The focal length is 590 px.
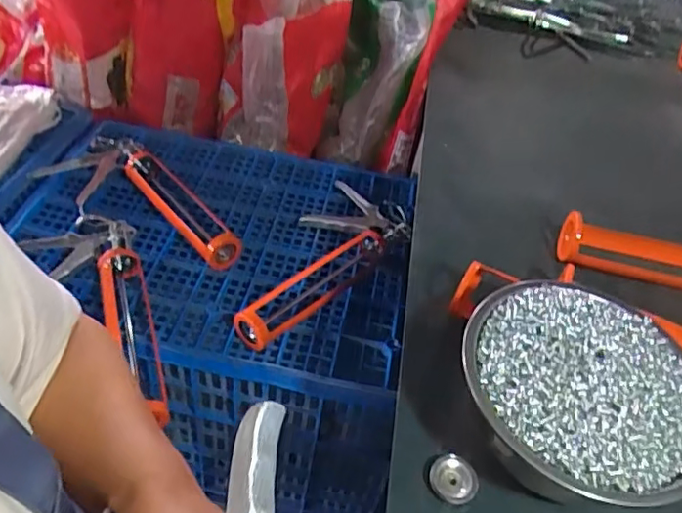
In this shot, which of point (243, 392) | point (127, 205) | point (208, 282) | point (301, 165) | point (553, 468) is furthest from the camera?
point (301, 165)

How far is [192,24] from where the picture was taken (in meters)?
1.067

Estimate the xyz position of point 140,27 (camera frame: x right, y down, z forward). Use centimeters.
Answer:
(-35.2, -40.0, 102.6)

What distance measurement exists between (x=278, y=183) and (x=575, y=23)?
1.997 ft

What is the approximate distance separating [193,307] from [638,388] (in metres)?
0.541

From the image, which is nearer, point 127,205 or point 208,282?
point 208,282

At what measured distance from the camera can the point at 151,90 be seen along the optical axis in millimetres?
1089

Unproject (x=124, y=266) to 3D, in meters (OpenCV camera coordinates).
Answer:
(-0.289, 0.013, 0.778)

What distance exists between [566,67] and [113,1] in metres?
0.766

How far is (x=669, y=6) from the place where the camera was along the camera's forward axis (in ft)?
3.887

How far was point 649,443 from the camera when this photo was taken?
1.301 feet

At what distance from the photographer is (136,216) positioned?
3.006 ft

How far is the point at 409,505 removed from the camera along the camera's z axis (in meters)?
0.423

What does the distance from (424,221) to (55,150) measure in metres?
0.661

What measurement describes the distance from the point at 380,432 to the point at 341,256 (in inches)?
9.98

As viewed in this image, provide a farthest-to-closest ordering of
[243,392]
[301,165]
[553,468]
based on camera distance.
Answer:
[301,165], [243,392], [553,468]

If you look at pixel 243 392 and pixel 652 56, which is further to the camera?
pixel 652 56

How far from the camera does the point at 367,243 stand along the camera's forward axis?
863 millimetres

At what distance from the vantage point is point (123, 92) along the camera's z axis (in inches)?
42.82

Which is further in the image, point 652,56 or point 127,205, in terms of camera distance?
point 652,56

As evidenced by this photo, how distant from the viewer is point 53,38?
3.328 feet

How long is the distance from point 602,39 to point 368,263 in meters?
0.618

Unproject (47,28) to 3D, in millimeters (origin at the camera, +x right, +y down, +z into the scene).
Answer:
(-501, -388, 998)
